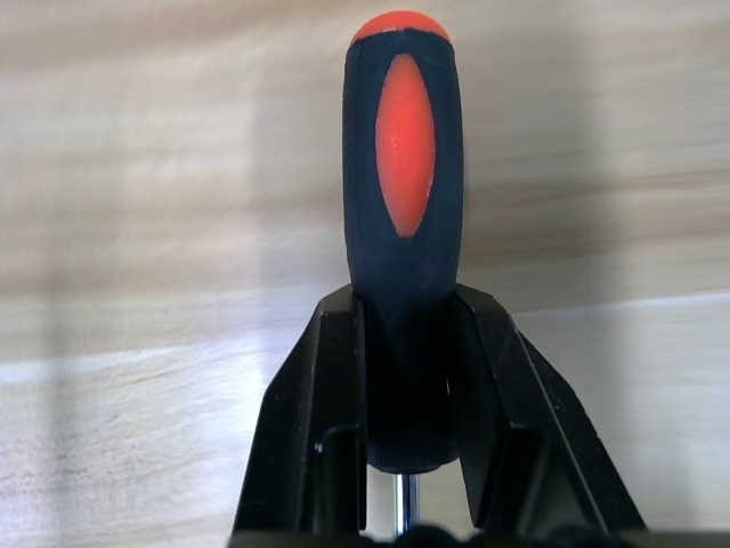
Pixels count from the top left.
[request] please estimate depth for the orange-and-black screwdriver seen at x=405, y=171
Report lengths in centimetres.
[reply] Roughly 8.3 centimeters from the viewpoint.
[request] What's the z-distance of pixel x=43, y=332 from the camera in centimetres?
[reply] Maybe 12.4 centimeters.
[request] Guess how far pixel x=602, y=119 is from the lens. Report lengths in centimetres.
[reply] It's 12.1 centimeters away.
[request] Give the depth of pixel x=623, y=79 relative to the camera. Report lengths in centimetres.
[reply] It's roughly 12.2 centimeters from the lens.
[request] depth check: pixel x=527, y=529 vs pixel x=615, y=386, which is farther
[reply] Pixel x=615, y=386 lies farther out.
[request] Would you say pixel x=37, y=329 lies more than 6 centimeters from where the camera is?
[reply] Yes.
